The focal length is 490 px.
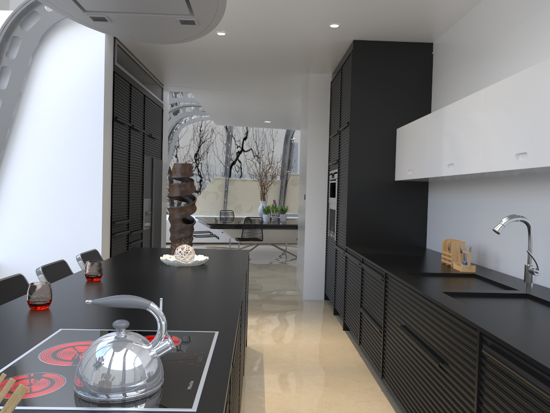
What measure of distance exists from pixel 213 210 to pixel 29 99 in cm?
849

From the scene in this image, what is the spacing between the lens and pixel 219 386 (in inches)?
49.7

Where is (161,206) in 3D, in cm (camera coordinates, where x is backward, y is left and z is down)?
(-730, 169, 0)

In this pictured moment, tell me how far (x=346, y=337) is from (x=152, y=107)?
13.0 ft

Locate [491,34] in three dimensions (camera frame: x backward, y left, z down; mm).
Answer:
(-3627, -1612, -1273)

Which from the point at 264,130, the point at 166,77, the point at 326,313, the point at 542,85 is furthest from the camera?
the point at 264,130

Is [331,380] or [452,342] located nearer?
[452,342]

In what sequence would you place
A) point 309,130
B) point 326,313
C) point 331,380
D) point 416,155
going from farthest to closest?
point 309,130 → point 326,313 → point 416,155 → point 331,380

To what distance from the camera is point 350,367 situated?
3.87 metres

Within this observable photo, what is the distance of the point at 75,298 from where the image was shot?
7.31ft

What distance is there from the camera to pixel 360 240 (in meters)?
4.88

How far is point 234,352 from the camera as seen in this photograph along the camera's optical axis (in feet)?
5.62

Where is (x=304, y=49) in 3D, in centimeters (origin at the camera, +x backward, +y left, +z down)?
(-522, -31, -167)

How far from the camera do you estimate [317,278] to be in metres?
6.31

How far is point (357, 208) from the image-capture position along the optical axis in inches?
192

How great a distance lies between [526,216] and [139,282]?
2.40m

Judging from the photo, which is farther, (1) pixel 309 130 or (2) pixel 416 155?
(1) pixel 309 130

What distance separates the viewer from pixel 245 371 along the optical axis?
370 cm

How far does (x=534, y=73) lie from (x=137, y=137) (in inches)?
178

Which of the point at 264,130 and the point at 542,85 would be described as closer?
the point at 542,85

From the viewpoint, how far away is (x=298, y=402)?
10.5 feet

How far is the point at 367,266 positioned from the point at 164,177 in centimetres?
440

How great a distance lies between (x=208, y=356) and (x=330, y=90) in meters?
5.22
